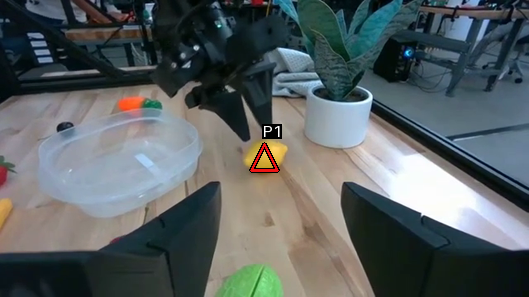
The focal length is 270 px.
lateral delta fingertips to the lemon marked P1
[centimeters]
0.9 cm left

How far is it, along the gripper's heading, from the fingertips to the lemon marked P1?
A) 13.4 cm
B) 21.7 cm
B

